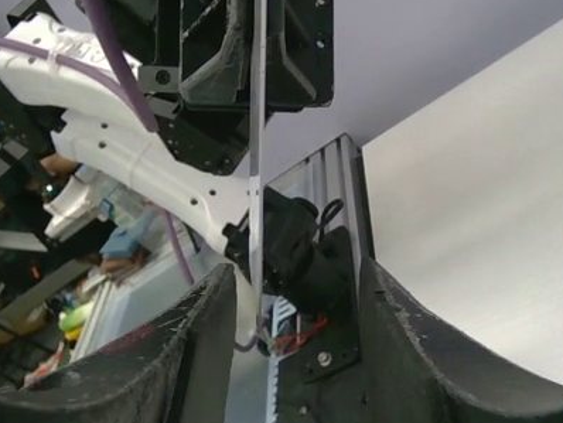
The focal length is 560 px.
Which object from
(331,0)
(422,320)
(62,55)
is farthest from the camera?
(62,55)

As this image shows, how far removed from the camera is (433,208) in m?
0.594

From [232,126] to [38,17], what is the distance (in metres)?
0.238

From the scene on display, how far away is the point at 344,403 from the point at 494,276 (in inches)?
6.96

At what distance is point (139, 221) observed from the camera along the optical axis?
980 mm

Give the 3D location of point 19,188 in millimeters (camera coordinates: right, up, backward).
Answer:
(-691, 61, -1494)

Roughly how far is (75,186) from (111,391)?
1.443 meters

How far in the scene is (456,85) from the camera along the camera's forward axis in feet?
2.565

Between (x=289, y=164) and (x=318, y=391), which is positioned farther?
(x=289, y=164)

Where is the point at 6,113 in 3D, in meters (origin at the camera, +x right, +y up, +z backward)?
(-0.241, 0.086, -0.495)

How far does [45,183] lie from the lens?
4.726 feet

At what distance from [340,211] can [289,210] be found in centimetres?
19.1

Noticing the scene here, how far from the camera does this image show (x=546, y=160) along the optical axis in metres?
0.526

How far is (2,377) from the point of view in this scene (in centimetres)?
337.0

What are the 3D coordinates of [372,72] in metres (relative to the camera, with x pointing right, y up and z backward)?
(0.130, 0.198, -0.780)

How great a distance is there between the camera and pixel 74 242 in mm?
1506

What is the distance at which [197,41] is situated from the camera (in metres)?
0.210

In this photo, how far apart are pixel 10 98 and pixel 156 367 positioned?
1.539ft

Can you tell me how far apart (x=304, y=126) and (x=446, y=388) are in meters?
0.787

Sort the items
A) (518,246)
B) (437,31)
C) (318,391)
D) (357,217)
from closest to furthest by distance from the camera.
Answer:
(518,246) < (318,391) < (357,217) < (437,31)

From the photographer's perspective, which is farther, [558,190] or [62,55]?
[558,190]

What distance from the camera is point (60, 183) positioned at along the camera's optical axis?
4.740 ft

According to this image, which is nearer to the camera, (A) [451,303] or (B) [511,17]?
(A) [451,303]
